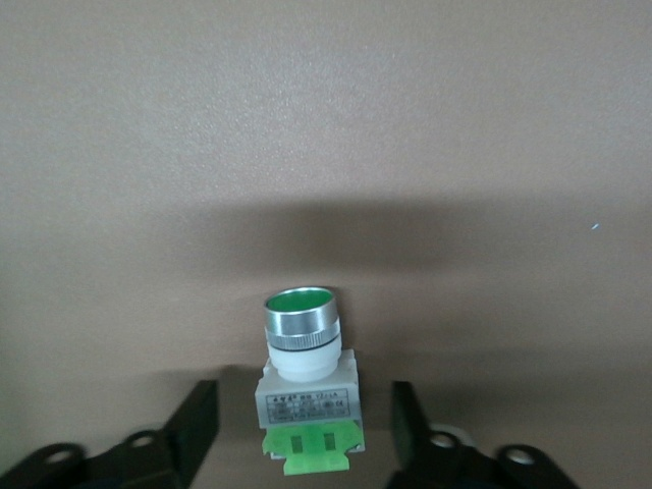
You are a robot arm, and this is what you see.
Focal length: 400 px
(1) Quick sanity check: the green button at column 304, row 382 more than 20cm out from the camera? True or false?
Solution: False
(2) How far does the spot at pixel column 296, row 451 lie from the point of view of this shot, in centimetres?
Solution: 14.5cm
(3) Tell me how far into the scene the spot at pixel column 369, row 234 sits, measured from the camera. Report lengths in centimetres.
Solution: 15.2cm
(4) The spot at pixel column 577, row 198 — depth, in centimetres?
Solution: 14.8cm
